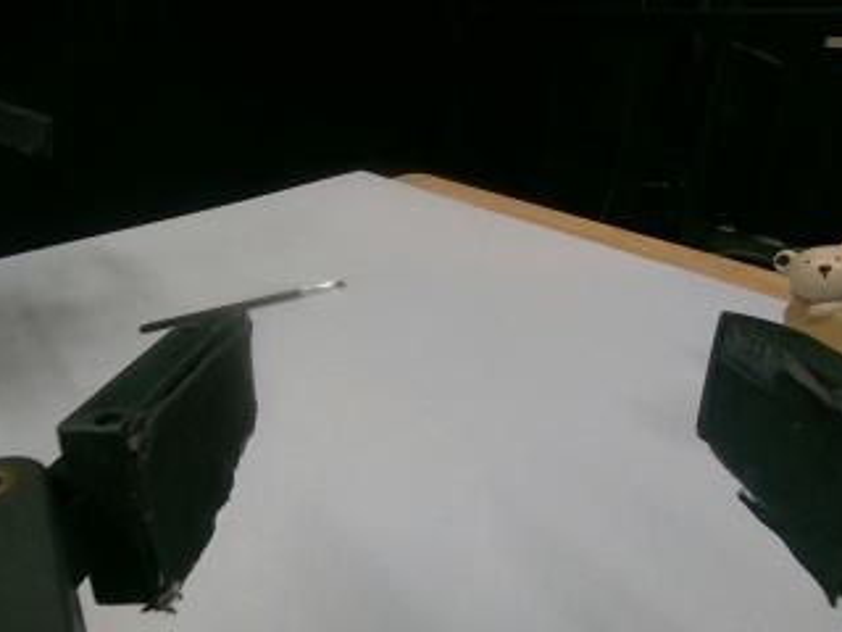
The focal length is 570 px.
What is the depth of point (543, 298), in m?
0.43
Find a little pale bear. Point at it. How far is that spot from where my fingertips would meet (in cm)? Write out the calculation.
Where the fingertips would meet: pixel (465, 348), depth ≈ 11.2 cm
Little pale bear: pixel (824, 269), depth ≈ 24.1 cm
Ahead = object depth − fingertip depth = 24.1 − 11.2 = 12.9 cm
Right of the fingertips ≈ 16.3 cm
Down from the fingertips ≈ -2.6 cm
Total distance = √(ahead² + right² + down²) = √(12.9² + 16.3² + (-2.6)²) = 20.9 cm
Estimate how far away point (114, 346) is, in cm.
38.2
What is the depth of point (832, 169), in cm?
185.1
